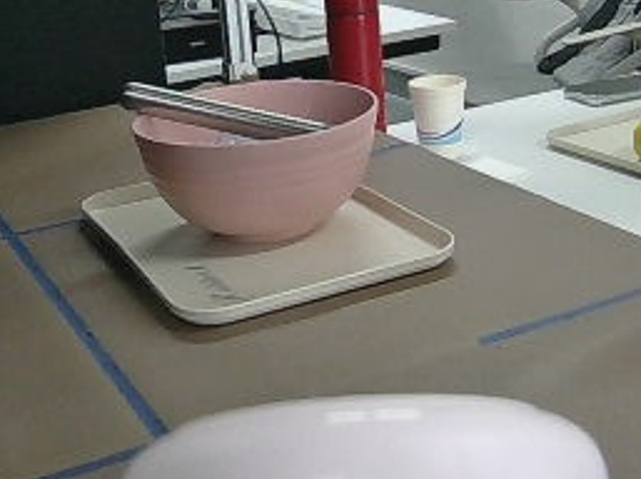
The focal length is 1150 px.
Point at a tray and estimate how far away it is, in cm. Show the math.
Pixel: (210, 280)
Edge pixels: (119, 252), (444, 259)
Size in the image = √((444 − 119)² + (259 − 252)²) = 325 px
Physical size ≈ 24.7 cm
Depth = focal length × physical size ÷ size in the image = 1150 × 24.7 ÷ 325 = 87.4 cm
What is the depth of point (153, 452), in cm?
12.4
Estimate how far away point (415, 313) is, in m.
0.76
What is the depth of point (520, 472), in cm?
11.2
